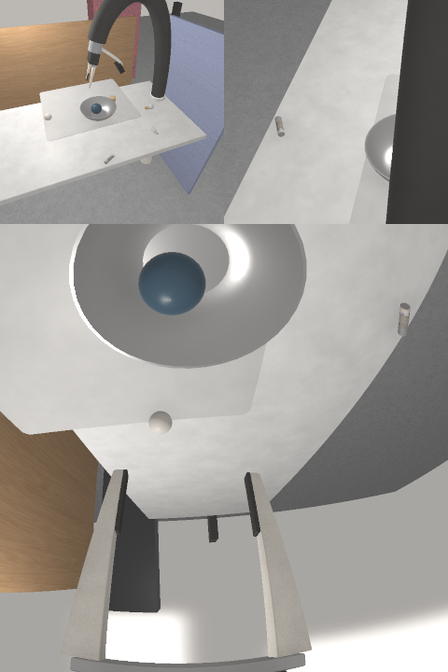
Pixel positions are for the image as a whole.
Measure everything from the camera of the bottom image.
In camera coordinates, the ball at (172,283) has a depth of 16.4 centimeters.
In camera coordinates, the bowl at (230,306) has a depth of 23.8 centimeters.
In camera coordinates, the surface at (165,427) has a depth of 39.3 centimeters.
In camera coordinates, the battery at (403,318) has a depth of 26.4 centimeters.
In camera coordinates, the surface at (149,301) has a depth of 17.8 centimeters.
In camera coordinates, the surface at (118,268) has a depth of 17.8 centimeters.
